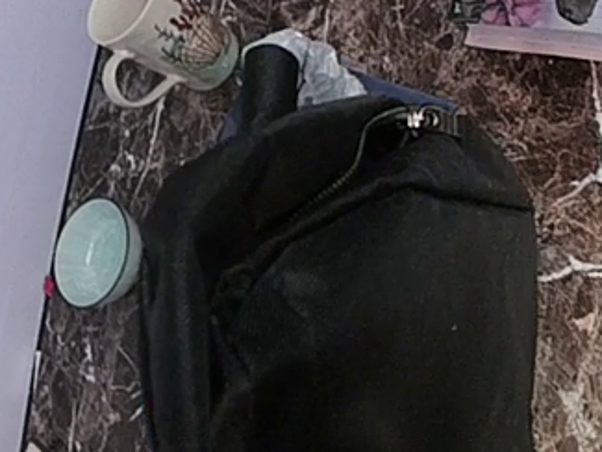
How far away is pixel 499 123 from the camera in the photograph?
0.474 m

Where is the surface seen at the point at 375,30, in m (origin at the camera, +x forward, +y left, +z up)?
(0.557, -0.070, 0.175)

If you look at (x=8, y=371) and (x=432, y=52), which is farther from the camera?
(x=8, y=371)

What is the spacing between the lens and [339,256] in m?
0.142

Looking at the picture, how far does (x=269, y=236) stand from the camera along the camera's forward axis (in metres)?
0.132

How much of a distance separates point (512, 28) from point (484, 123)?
0.077m

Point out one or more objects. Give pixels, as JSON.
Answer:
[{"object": "bag", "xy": [365, 358]}]

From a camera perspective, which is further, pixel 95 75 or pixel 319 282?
pixel 95 75

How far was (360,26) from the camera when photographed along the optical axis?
1.860ft

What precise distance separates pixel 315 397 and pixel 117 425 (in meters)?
0.536

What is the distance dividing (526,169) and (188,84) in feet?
1.168

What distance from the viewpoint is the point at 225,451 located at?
9.5 centimetres

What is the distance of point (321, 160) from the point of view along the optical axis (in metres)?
0.144

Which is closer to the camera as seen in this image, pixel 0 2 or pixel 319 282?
pixel 319 282

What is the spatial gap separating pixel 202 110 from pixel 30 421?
0.415 metres

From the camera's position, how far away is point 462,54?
19.85 inches

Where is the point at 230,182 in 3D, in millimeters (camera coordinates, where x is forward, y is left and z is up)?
(120, 13, 8)

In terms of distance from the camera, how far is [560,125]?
447 millimetres
